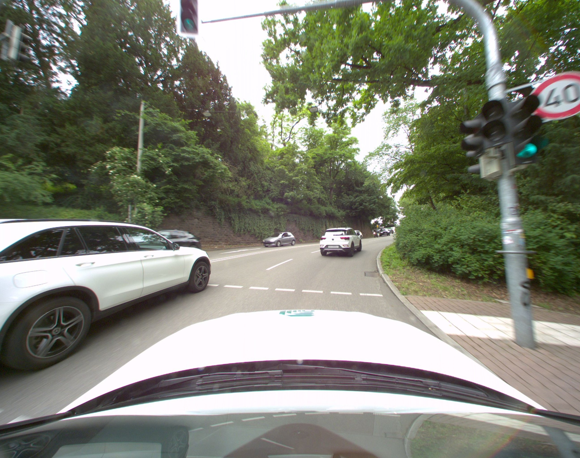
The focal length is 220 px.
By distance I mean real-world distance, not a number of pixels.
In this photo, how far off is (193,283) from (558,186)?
9784mm

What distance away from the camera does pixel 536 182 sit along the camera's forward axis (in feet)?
20.6

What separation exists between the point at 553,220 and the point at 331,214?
28.3 metres

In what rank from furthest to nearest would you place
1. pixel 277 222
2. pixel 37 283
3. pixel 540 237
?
pixel 277 222 → pixel 540 237 → pixel 37 283

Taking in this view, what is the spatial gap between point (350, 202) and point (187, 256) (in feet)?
114

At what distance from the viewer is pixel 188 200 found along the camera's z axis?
57.5 feet

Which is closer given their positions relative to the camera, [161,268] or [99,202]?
[161,268]

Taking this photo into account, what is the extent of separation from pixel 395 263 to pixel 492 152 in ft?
17.0

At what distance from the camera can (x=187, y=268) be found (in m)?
4.83

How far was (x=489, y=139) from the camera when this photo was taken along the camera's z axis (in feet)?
9.56

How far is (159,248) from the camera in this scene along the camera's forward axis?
3.91 metres

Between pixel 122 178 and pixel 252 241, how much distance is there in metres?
12.4

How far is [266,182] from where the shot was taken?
2612cm

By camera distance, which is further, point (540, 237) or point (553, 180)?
point (553, 180)

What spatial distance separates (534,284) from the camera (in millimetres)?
5595

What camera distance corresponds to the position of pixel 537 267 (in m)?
5.27

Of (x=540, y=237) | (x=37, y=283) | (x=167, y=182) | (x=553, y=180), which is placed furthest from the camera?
(x=167, y=182)

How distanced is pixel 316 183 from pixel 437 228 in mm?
28350

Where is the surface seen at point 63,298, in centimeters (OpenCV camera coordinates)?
(-268, 81, 251)

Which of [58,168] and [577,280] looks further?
[58,168]

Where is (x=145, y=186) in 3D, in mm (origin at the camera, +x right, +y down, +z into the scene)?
(-9476, -2587, 13809)

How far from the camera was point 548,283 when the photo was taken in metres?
5.31

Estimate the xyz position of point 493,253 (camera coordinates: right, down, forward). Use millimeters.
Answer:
(5067, 644, 5524)
